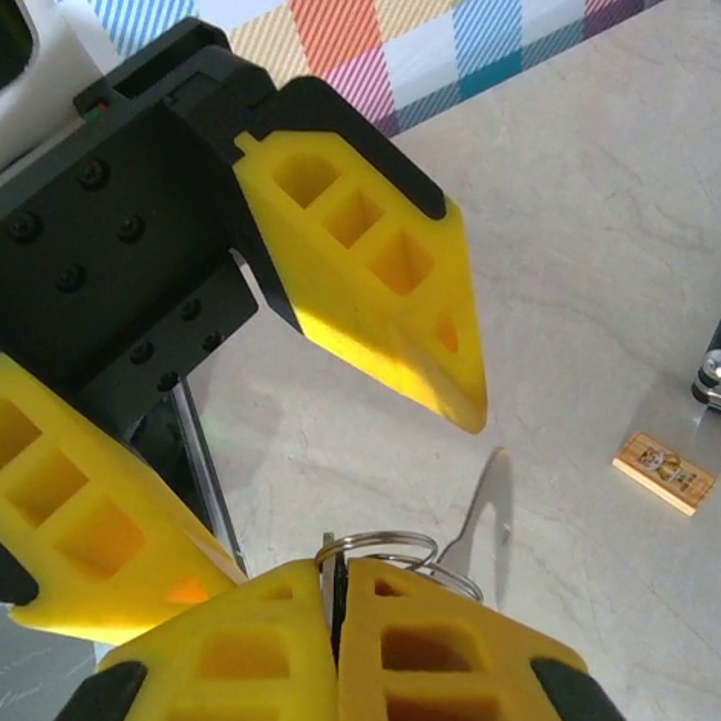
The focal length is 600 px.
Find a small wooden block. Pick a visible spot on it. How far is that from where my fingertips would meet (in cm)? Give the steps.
Where the fingertips would meet: pixel (334, 596), depth ~ 9.3 cm
Small wooden block: pixel (649, 463), depth ~ 42.0 cm
Forward = object depth - fingertip depth = 42.0 - 9.3 = 32.7 cm
Right of the fingertips ~ 22.7 cm
Down from the fingertips ~ 3.1 cm
Distance = sqrt(forward**2 + right**2 + down**2) = sqrt(32.7**2 + 22.7**2 + 3.1**2) = 39.9 cm
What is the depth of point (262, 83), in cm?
11.8
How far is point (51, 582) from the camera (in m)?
0.09
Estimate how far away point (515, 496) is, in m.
0.45
